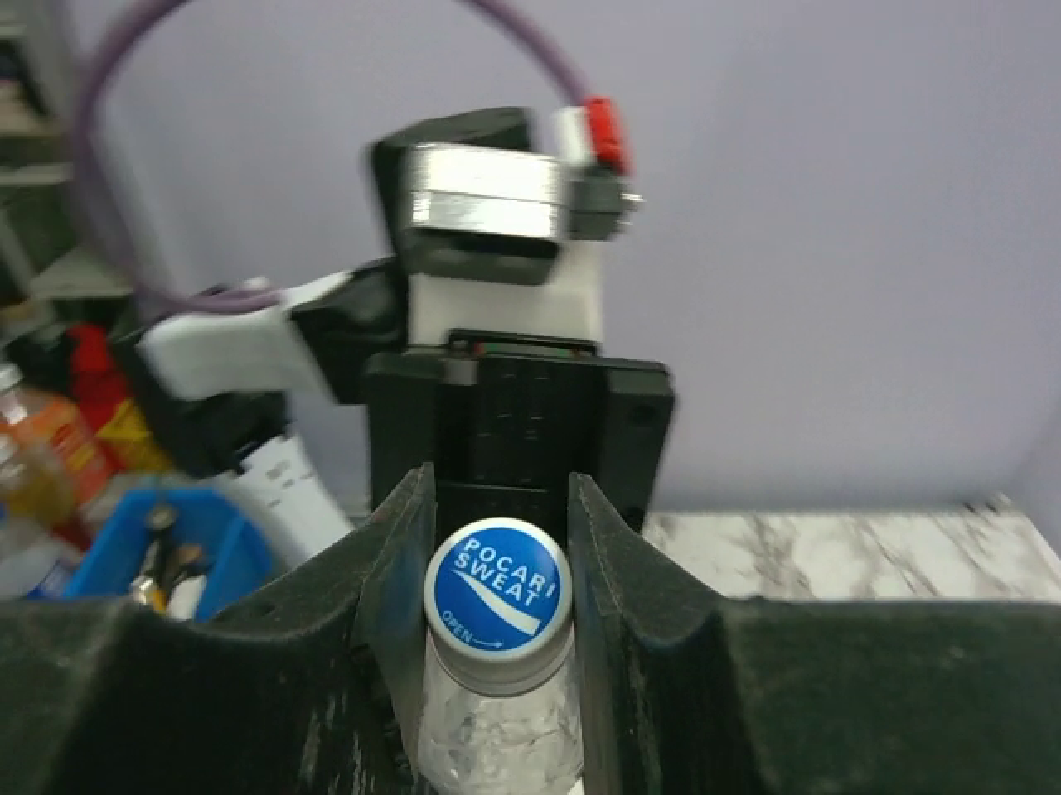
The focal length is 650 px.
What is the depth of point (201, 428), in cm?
46.2
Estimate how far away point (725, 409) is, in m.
0.797
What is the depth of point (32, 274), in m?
2.182
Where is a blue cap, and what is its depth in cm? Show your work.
Position in the image: (499, 575)
Opposite edges: (496, 519), (501, 694)
Span in pixels = √((501 − 496)² + (694 − 519)²) = 175 px
True span ≈ 3.0 cm
Distance from the camera = focal length × true span / span in pixels = 650 × 3.0 / 175 = 11.1 cm
